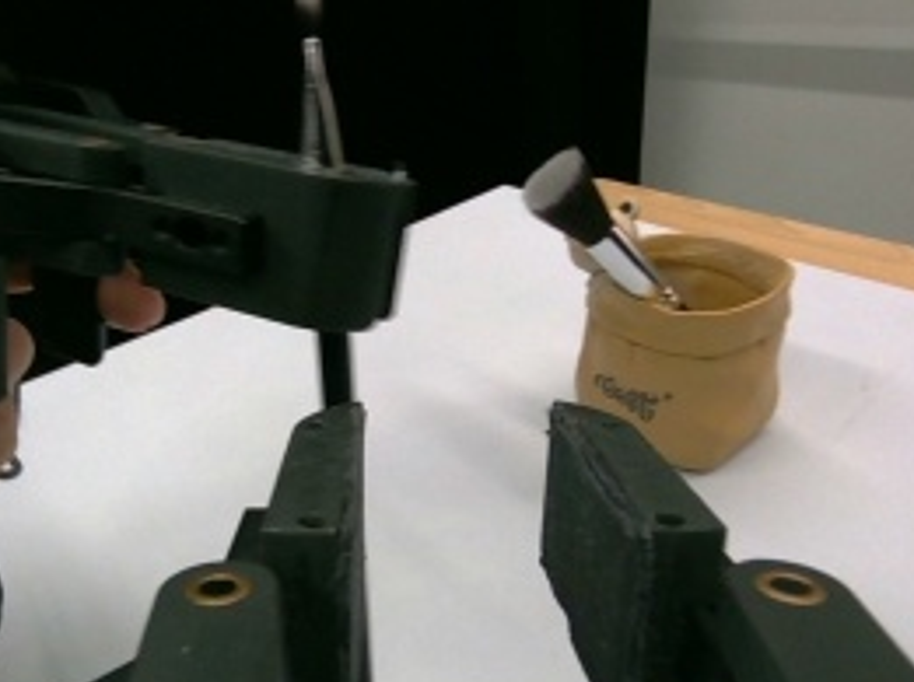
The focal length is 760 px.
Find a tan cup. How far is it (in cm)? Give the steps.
Location: (677, 365)
Edges: (586, 340), (774, 362)
Size in the image = sqrt((774 - 586)**2 + (362 - 340)**2) = 189 px
Real size ~ 7.3 cm
Depth = focal length * real size / size in the image = 760 * 7.3 / 189 = 29.4 cm
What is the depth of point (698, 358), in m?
0.29
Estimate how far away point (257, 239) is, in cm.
11.5
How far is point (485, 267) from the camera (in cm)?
52.0
